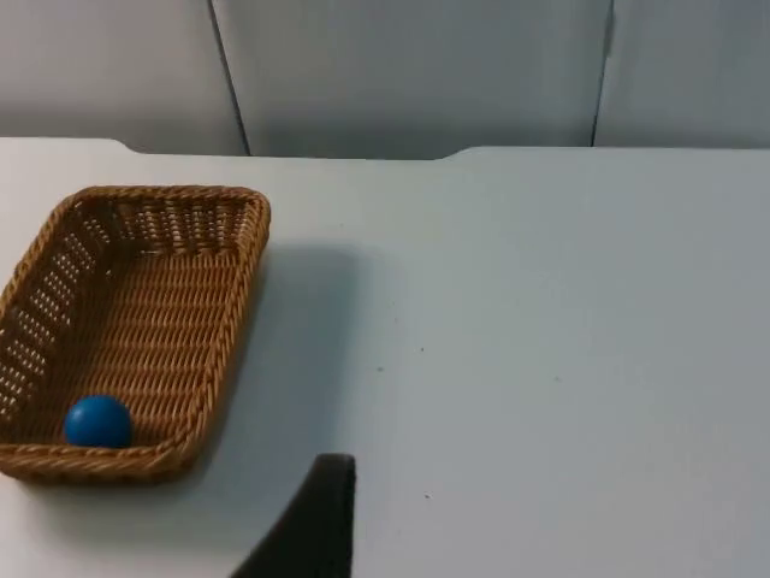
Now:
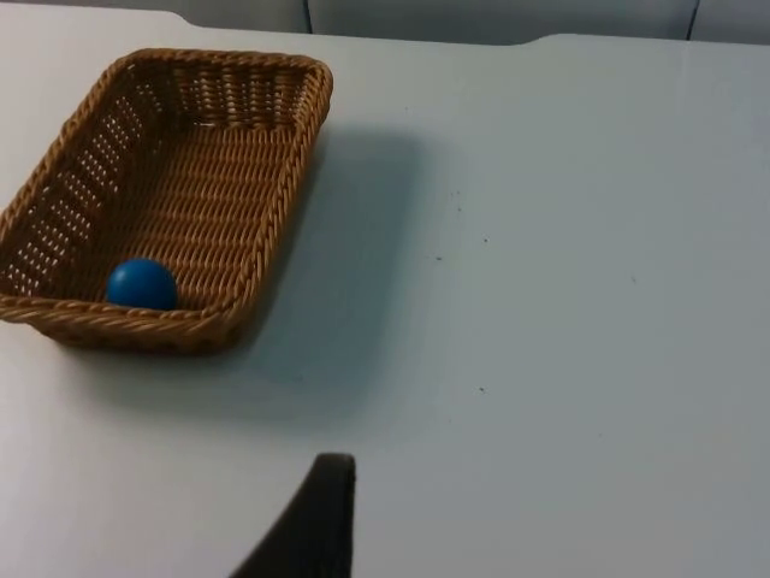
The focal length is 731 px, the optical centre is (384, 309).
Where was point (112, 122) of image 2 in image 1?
[62, 258]
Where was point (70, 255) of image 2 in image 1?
[27, 392]
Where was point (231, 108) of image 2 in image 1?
[176, 236]
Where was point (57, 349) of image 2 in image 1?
[20, 487]
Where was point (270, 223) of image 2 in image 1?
[218, 352]
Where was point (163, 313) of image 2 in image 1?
[120, 451]
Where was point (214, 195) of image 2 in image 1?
[164, 322]
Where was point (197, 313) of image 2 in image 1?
[153, 449]
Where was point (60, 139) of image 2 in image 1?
[13, 282]
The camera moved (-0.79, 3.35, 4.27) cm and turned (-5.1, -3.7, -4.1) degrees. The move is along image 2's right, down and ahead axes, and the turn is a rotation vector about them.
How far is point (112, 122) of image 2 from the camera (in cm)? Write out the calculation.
In image 1: (62, 258)
Lens distortion: small
With the camera's turn undone = (62, 258) rotated by (5.1, 3.7, 4.1) degrees = (120, 173)
Disparity in y = 173 − 122 = 51 px
Pixels from centre = 173 − 309 = -136 px
Depth = (focal length × move down − pixels from centre × move ahead) ÷ disparity = (731 × 3.35 − (-136) × 4.27) ÷ 51 = (2448.85 − (-580.72)) ÷ 51 = 3029.57 ÷ 51 = 59.4 cm
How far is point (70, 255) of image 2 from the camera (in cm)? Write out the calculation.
In image 1: (27, 392)
Lens distortion: small
With the camera's turn undone = (27, 392) rotated by (5.1, 3.7, 4.1) degrees = (83, 302)
Disparity in y = 302 − 255 = 47 px
Pixels from centre = 302 − 309 = -7 px
Depth = (focal length × move down − pixels from centre × move ahead) ÷ disparity = (731 × 3.35 − (-7) × 4.27) ÷ 47 = (2448.85 − (-29.89)) ÷ 47 = 2478.74 ÷ 47 = 52.7 cm
